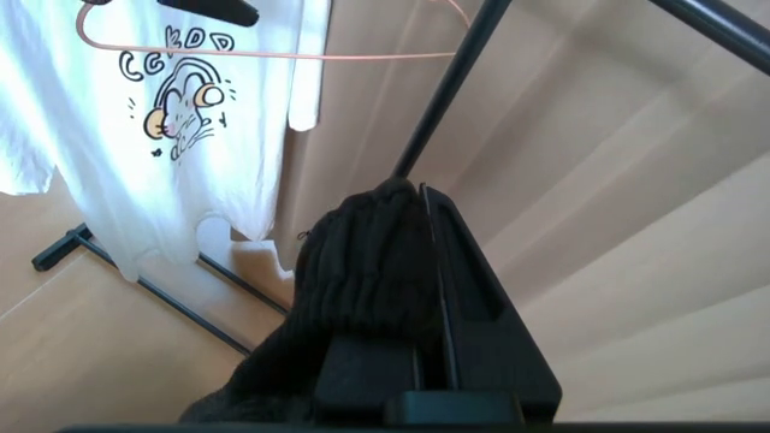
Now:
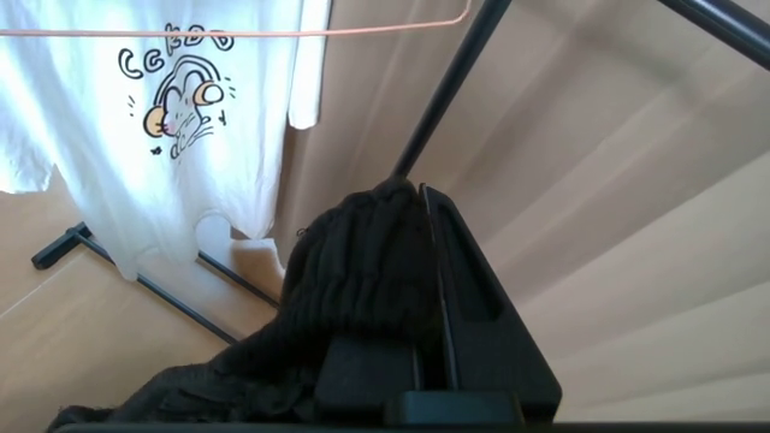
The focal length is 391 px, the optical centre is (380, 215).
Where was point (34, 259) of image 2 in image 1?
[34, 260]
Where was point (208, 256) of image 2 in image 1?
[208, 258]
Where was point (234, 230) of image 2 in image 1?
[234, 231]
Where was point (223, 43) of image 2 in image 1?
[223, 46]
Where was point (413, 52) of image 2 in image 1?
[412, 54]
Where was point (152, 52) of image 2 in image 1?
[152, 54]
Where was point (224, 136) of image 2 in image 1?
[224, 138]
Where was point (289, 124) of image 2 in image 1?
[289, 126]
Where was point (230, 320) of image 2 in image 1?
[230, 322]
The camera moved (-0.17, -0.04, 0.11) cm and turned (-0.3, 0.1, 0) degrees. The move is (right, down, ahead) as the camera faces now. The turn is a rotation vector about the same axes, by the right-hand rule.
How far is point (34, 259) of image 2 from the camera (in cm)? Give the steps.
Same point in image 1: (34, 260)
Lens distortion: small
With the camera's turn undone = (34, 260) rotated by (0.3, -0.1, 0) degrees = (33, 258)
Parallax in x = 33 - 34 = -1 px, too small to triangulate
Depth ~ 107.7 cm
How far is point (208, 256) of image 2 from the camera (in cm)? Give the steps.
Same point in image 1: (208, 258)
Lens distortion: small
With the camera's turn undone = (208, 258) rotated by (0.3, -0.1, 0) degrees = (207, 256)
Parallax in x = 207 - 208 = -1 px, too small to triangulate
Depth ~ 122.4 cm
